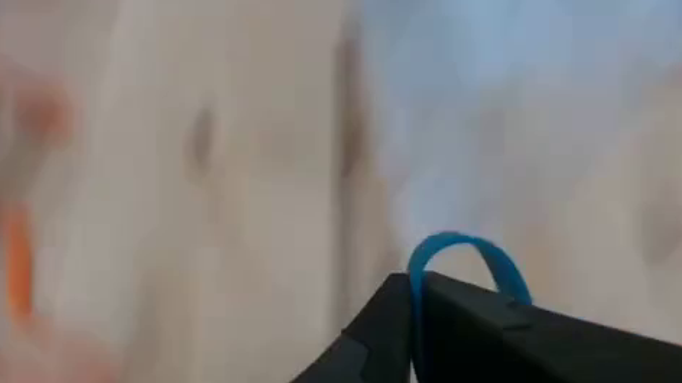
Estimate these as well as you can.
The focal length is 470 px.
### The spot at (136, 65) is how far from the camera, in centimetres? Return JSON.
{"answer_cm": 18.4}

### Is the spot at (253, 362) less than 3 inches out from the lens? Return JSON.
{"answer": false}

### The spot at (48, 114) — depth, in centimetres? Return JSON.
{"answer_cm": 17.3}

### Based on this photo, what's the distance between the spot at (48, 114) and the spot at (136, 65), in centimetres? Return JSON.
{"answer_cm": 3.5}

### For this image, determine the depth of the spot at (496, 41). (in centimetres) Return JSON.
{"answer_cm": 20.4}

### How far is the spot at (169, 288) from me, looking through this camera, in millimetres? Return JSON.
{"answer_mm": 154}

